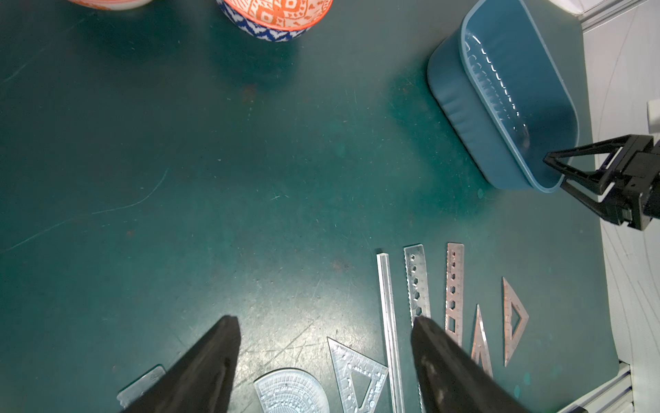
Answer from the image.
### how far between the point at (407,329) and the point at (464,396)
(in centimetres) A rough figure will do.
About 25 centimetres.

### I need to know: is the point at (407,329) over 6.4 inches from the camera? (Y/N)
Y.

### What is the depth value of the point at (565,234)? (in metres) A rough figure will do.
About 0.44 metres.

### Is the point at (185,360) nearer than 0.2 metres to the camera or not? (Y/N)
Y.

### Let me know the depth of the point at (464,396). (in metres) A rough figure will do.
About 0.06 metres.

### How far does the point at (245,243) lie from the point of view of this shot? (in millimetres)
About 216 millimetres.

